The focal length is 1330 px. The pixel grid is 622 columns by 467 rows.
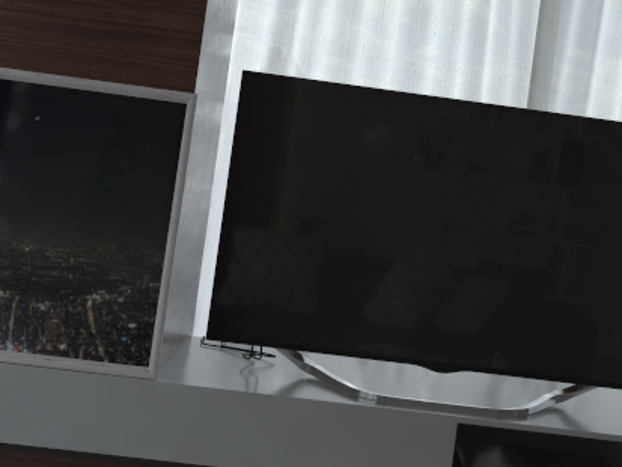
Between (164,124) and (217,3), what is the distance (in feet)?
1.38

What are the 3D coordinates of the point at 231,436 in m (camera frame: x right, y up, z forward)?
(-0.19, -0.49, 3.31)

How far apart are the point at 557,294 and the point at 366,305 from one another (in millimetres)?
503

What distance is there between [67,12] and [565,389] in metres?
1.65

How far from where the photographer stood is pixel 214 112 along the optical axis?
12.7 feet

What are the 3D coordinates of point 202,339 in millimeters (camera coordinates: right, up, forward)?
(-317, -312, 4050)

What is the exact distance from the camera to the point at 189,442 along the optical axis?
10.9 ft

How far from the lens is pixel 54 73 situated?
10.9ft

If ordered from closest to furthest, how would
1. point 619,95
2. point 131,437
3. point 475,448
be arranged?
1. point 131,437
2. point 475,448
3. point 619,95

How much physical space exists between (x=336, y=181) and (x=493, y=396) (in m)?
0.75

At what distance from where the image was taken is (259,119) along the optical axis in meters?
3.47

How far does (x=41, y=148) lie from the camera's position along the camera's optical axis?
332 cm

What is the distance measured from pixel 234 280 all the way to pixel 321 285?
0.22 m

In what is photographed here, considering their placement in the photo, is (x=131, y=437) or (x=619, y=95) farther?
(x=619, y=95)

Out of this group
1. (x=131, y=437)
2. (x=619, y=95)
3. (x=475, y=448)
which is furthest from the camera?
(x=619, y=95)

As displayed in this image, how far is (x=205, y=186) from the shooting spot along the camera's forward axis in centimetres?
391

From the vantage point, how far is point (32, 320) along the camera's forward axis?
10.9 ft

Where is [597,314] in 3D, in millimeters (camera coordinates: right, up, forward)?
(754, -214, 3475)

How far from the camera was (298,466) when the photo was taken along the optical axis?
330 centimetres

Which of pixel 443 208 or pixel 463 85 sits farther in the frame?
pixel 463 85

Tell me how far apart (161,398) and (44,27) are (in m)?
0.95

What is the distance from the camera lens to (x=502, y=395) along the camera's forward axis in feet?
12.2

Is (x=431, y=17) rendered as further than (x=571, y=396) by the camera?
Yes
